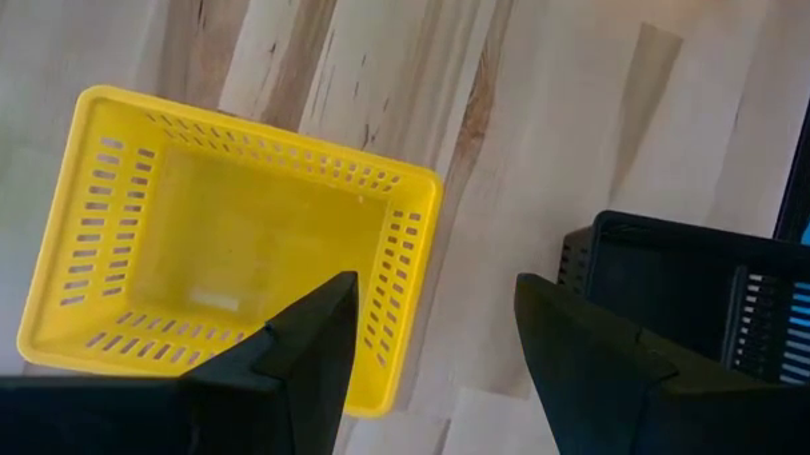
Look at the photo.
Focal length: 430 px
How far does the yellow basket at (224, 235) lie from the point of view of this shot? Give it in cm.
23.3cm
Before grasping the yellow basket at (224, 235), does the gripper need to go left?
Yep
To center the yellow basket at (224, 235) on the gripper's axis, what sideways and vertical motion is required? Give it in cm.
Left by 10.8cm, then down by 3.3cm
